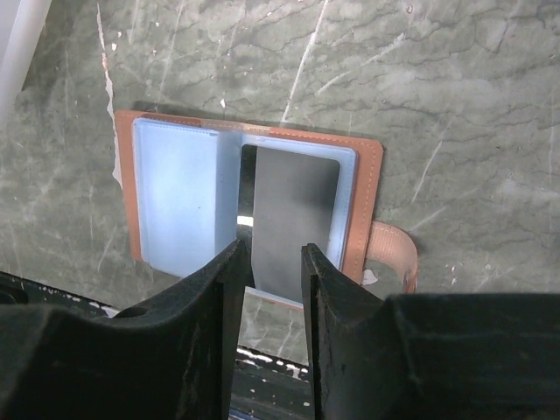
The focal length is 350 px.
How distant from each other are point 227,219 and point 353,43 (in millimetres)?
113

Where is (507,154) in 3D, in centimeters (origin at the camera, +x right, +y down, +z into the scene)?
(9.6, -2.3, 14.8)

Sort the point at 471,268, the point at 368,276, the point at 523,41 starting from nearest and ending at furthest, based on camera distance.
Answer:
the point at 523,41, the point at 471,268, the point at 368,276

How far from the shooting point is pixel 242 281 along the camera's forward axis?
0.135 metres

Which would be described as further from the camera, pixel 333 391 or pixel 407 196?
pixel 407 196

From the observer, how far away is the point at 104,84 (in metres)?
0.218

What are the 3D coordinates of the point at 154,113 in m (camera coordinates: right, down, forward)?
(-0.077, -0.055, 0.200)

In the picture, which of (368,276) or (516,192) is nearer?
(516,192)

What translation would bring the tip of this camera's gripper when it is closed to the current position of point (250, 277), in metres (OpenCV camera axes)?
(-0.018, 0.025, 0.057)

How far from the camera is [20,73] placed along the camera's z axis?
0.206m

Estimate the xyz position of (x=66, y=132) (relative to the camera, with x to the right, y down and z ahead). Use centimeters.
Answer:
(-15.7, -5.3, 24.3)

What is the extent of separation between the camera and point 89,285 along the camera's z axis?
0.939 feet

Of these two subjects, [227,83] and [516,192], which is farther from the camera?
[227,83]

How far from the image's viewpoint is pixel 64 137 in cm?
24.6

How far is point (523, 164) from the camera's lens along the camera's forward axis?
0.482 feet

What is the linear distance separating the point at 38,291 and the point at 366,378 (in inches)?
14.59

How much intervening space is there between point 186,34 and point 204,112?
0.042 m

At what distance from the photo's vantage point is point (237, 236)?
0.661 ft

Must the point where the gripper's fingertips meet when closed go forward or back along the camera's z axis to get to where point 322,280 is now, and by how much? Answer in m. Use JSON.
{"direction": "back", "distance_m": 0.053}

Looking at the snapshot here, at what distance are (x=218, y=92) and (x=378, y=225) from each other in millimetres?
113

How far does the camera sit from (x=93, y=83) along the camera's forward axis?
221 millimetres

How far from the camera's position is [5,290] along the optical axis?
32.9 cm

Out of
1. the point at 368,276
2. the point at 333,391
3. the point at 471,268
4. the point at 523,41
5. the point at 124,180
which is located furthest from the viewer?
the point at 124,180

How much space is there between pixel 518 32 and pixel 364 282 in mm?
133

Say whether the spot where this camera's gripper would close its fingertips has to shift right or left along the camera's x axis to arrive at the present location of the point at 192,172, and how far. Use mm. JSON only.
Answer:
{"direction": "left", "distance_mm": 50}

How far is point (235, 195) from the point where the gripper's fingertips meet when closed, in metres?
0.055

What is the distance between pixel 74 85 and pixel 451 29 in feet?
0.744
